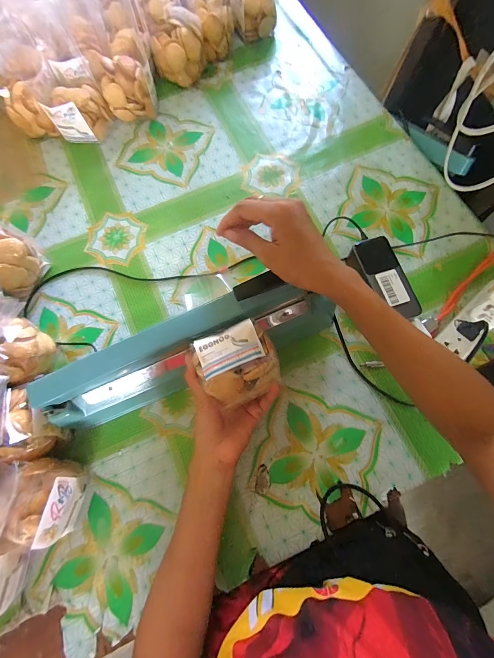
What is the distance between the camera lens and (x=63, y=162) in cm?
57.0

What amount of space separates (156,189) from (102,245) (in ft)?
0.450

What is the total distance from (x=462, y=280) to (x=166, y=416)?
48.8cm

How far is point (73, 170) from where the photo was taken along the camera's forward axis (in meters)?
0.562

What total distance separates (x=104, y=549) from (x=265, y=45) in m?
0.922

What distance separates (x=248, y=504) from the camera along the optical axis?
39.1 cm

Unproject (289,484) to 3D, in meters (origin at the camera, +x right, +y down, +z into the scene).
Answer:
(0.055, 0.199, 0.396)

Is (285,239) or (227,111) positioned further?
(227,111)

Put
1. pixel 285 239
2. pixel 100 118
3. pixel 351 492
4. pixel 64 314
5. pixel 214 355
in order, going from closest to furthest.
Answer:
pixel 285 239, pixel 214 355, pixel 351 492, pixel 64 314, pixel 100 118

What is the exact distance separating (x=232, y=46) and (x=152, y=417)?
0.737 meters

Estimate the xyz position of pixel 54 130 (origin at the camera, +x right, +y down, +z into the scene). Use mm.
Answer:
(-351, -362, 561)

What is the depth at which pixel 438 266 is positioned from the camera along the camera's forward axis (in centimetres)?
48.1

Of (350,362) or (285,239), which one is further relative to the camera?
(350,362)

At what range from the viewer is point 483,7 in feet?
1.459

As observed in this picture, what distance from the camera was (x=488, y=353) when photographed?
44.0 cm

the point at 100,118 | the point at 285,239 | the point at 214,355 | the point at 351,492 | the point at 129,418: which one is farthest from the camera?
the point at 100,118

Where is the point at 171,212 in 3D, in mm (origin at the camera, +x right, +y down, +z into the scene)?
(-130, -200, 532)

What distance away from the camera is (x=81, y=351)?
468 mm

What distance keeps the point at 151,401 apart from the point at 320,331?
0.266 m

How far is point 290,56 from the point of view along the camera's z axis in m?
0.623

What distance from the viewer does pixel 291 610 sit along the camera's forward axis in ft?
0.845

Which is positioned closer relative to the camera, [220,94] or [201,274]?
[201,274]

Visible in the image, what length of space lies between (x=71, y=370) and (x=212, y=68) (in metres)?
0.646
